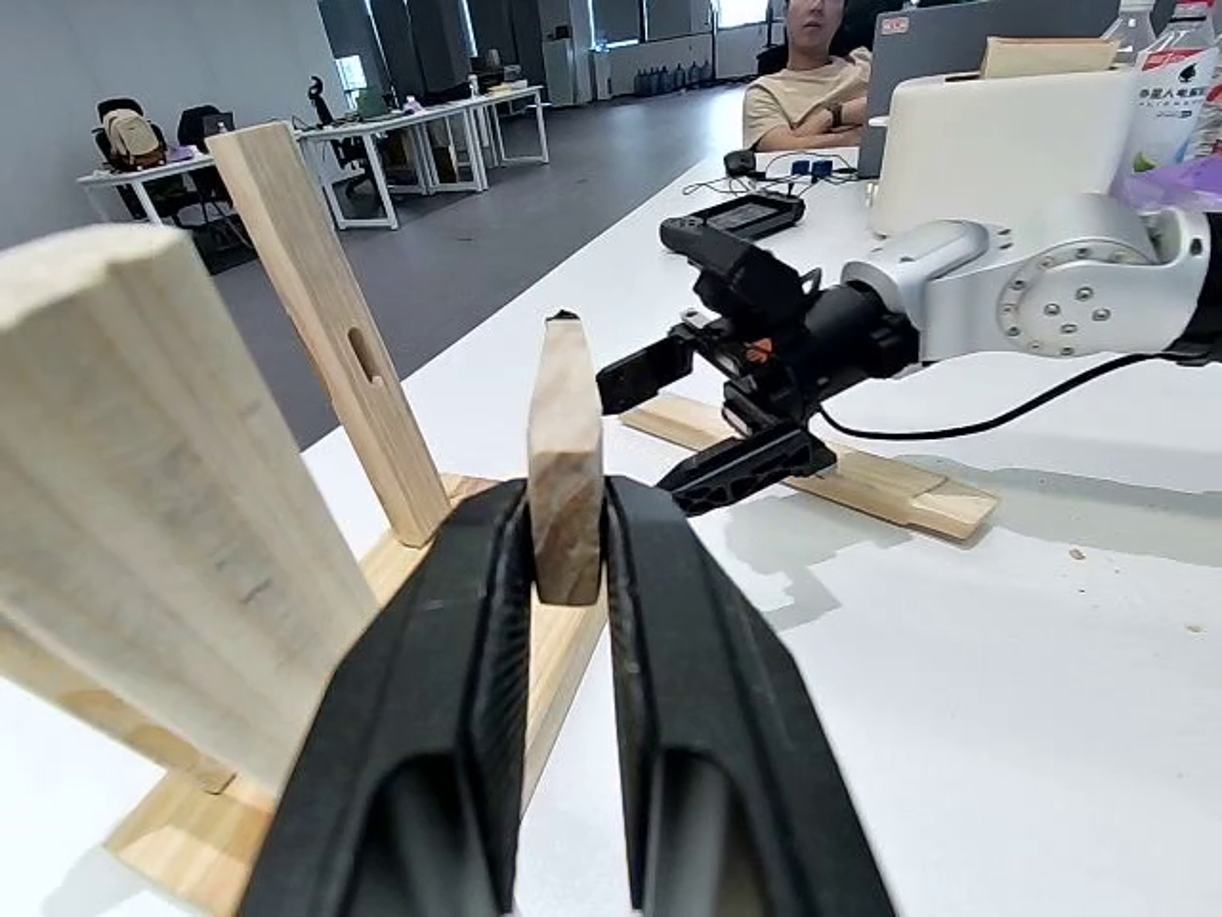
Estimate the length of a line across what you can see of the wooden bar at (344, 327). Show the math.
Actual size ≈ 3.2 cm
Edges: (306, 346), (370, 315)
Size in the image = sqrt((370 - 306)^2 + (346 - 315)^2) = 71 px
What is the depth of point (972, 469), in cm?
37.1
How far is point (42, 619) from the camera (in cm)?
9.7
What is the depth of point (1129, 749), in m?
0.220
